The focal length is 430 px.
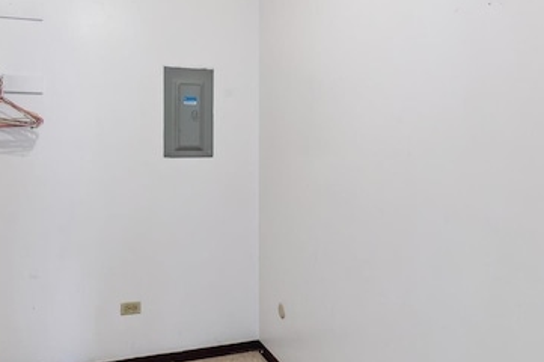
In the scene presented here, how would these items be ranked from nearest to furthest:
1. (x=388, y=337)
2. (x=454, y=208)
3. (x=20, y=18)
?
1. (x=454, y=208)
2. (x=388, y=337)
3. (x=20, y=18)

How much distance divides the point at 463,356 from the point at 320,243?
86cm

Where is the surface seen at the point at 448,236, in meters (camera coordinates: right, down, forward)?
(0.57, 0.17, 1.50)

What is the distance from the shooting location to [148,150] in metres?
2.57

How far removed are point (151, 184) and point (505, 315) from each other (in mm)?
1930

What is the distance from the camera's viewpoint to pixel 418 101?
1574 mm

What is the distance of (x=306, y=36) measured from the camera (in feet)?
7.34

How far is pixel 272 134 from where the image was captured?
267cm

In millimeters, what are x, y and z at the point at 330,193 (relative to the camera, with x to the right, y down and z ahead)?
(270, 53, 2110)

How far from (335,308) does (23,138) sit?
1903 millimetres

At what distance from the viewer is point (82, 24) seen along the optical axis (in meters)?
2.33

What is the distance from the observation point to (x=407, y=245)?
5.49 ft

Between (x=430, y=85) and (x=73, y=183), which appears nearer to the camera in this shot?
(x=430, y=85)

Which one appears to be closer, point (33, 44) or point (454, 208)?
point (454, 208)

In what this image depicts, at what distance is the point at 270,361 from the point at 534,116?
85.3 inches

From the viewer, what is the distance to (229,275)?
2863mm

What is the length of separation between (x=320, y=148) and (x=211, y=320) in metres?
1.41

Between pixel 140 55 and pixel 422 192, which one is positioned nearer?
pixel 422 192

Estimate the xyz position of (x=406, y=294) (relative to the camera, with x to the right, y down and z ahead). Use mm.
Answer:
(485, 413, 1696)

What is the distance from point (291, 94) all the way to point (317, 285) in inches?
40.9

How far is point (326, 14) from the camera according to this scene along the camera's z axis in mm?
2059

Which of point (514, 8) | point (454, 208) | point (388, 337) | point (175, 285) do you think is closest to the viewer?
point (514, 8)

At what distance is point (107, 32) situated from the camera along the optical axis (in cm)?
240
